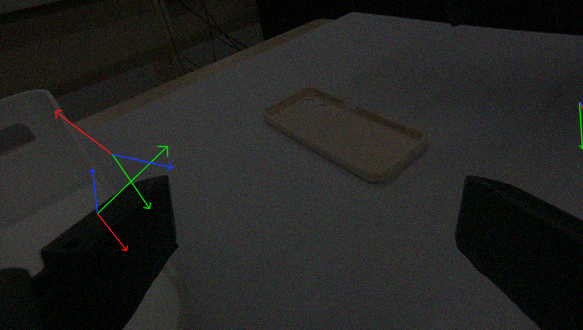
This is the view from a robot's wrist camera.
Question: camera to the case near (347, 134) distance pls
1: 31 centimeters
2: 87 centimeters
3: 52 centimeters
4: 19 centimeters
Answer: 1

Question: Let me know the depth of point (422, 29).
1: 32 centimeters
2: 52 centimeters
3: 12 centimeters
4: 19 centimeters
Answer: 2

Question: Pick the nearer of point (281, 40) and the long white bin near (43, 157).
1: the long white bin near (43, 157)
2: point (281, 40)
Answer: 1

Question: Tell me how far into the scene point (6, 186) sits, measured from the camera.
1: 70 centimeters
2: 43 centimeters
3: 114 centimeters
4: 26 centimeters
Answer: 4

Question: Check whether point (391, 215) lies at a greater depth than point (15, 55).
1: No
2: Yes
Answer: 1

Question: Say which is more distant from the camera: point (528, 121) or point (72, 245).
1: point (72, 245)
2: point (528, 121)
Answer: 2

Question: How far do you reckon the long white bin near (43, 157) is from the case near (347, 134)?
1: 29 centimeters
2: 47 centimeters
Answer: 1

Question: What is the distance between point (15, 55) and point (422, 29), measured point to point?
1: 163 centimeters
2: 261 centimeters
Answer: 1

